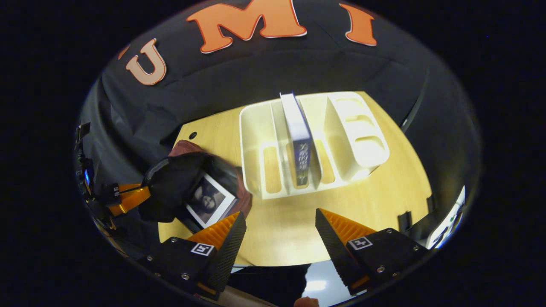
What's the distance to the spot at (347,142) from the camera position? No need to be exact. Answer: About 29 centimetres.
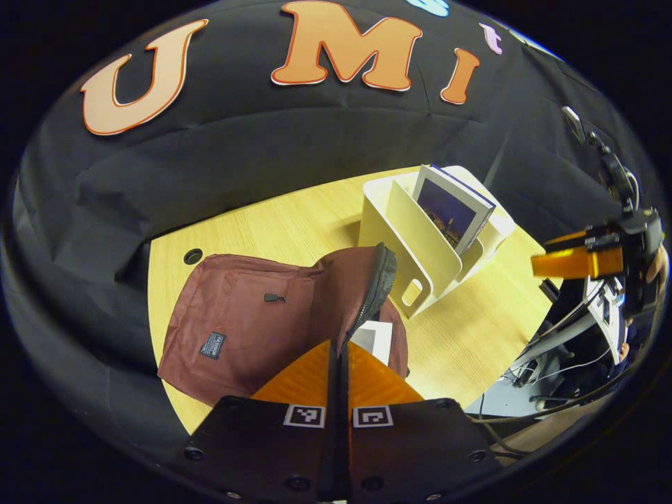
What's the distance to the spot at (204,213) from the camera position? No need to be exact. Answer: About 54 centimetres.
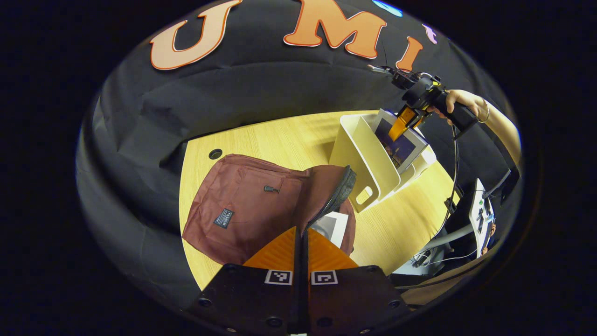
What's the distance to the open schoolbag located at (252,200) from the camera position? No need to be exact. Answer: About 32 centimetres.
